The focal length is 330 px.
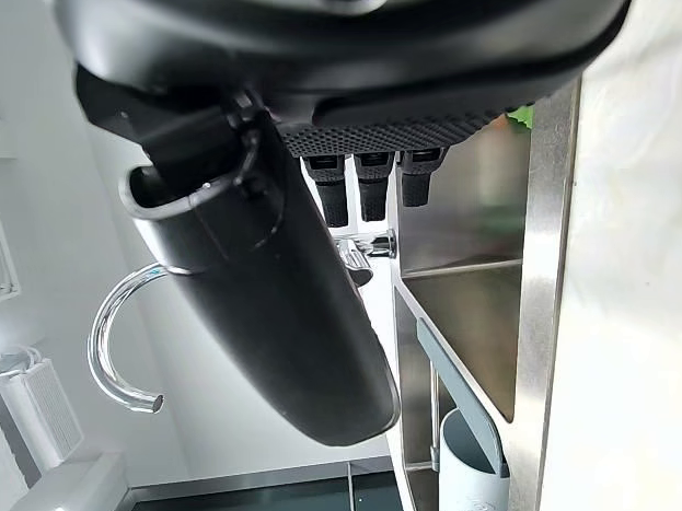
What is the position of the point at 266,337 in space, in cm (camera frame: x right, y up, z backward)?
(-1.5, -1.7, -6.7)

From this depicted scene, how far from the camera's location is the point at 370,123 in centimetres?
6.5

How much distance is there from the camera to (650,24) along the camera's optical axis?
10.5 centimetres

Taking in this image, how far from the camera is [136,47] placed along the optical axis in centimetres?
4.6

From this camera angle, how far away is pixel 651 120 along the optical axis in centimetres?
10.8

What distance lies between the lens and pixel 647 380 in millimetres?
117

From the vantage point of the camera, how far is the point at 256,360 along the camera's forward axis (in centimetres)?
7.0

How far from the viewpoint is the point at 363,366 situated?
0.259 feet

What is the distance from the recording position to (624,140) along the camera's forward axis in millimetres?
118

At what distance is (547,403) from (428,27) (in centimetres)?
19.2

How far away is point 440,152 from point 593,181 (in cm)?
6.6

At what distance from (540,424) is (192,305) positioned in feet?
0.641

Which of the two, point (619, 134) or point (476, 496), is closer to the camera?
point (619, 134)

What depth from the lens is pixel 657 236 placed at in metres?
0.110

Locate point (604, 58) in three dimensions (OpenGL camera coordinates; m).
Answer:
(0.097, 0.072, -0.123)

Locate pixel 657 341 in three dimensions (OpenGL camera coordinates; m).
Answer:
(0.110, -0.030, -0.113)

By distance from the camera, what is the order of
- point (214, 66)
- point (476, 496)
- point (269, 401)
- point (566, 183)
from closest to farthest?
point (214, 66) → point (269, 401) → point (566, 183) → point (476, 496)

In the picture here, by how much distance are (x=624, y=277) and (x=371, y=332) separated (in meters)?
0.107

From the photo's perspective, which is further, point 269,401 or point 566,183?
point 566,183

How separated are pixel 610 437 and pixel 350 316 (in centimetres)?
14.1

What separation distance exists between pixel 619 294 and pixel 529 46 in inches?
4.68

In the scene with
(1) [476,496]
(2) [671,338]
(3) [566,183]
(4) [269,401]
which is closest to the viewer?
(4) [269,401]

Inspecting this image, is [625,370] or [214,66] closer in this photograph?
[214,66]
